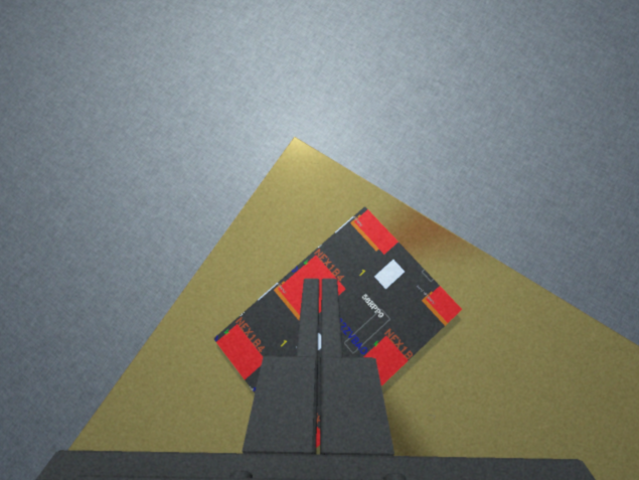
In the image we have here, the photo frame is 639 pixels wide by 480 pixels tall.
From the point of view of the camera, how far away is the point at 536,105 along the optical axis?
1.065 meters

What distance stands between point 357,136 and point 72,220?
4.328ft

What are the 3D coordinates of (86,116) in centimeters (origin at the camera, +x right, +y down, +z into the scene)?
(-110.5, -58.6, 113.9)

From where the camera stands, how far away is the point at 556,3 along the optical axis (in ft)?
3.721

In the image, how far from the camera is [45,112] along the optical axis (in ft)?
3.772

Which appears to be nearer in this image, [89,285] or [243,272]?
[243,272]

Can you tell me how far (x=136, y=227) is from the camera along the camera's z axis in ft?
3.449

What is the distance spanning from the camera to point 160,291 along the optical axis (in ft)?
3.308

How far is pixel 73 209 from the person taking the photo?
42.28 inches

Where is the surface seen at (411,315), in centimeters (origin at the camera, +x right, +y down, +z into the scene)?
(9.8, 8.1, 25.7)

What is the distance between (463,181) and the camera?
1.028 meters

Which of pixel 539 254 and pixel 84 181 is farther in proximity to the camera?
pixel 84 181

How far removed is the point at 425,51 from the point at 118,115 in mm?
1474

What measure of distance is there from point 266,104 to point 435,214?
0.909m

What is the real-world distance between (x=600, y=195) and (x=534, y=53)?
70.3cm

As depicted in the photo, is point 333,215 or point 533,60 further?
point 533,60

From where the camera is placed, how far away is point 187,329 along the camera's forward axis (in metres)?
0.273
